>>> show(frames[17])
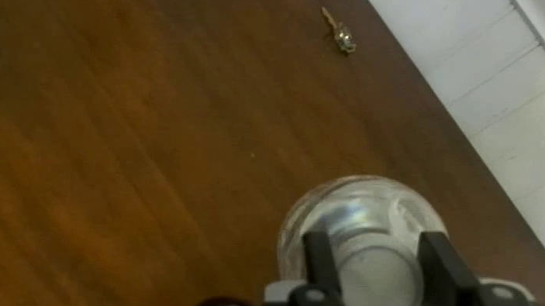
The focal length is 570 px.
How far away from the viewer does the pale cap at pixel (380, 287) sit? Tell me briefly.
About 160 millimeters from the camera.
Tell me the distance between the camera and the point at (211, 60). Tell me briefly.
372 millimeters or so.
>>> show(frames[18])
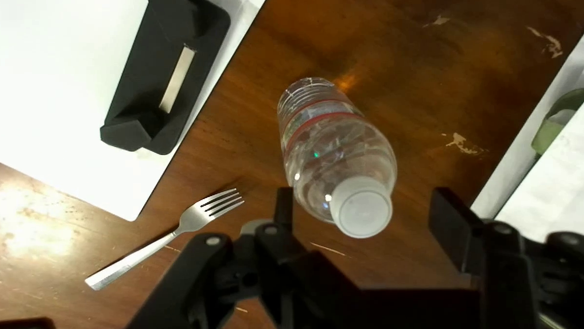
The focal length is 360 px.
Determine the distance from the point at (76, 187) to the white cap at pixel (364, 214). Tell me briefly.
roughly 302 millimeters
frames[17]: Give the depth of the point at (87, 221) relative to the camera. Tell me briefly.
It's roughly 246 millimeters from the lens.
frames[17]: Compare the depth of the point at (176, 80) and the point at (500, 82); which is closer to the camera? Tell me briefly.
Going with the point at (176, 80).
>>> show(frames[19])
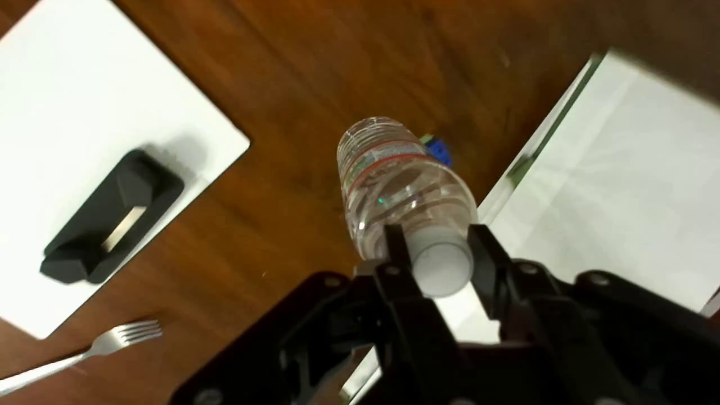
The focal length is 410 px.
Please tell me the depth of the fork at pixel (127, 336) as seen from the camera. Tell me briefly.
Somewhere near 459 millimeters.
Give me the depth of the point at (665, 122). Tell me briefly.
Looks like 475 millimeters.
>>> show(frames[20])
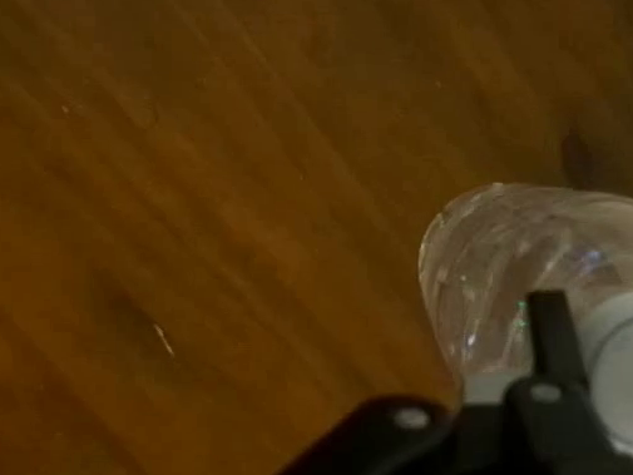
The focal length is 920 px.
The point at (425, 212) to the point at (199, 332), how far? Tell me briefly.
I get 132 millimeters.
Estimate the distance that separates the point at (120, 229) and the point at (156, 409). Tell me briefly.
Somewhere around 77 millimeters.
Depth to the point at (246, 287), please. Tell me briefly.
Roughly 429 millimeters from the viewpoint.
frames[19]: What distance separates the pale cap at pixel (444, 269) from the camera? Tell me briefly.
161 millimeters from the camera.
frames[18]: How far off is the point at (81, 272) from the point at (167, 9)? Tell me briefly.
298 millimeters
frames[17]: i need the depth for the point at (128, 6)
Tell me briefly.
Around 344 millimeters.
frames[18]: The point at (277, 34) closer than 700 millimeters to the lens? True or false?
true
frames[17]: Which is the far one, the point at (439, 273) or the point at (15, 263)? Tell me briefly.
The point at (15, 263), it's more distant.
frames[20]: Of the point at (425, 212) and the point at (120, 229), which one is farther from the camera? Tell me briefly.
The point at (425, 212), I'd say.
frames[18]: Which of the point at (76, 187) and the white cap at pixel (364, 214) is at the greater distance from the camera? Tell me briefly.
The point at (76, 187) is further away.
